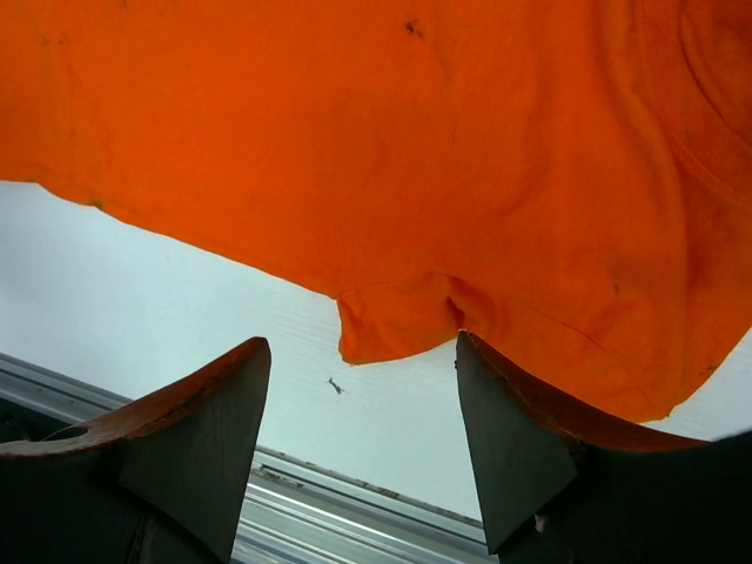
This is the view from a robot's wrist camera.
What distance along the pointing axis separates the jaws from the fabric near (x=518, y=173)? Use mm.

It's 107 mm.

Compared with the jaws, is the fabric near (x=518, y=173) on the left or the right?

The fabric near (x=518, y=173)? right.

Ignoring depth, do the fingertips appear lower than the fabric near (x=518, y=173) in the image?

Yes.

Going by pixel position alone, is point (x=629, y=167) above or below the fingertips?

Point (x=629, y=167) appears above the fingertips in the image.

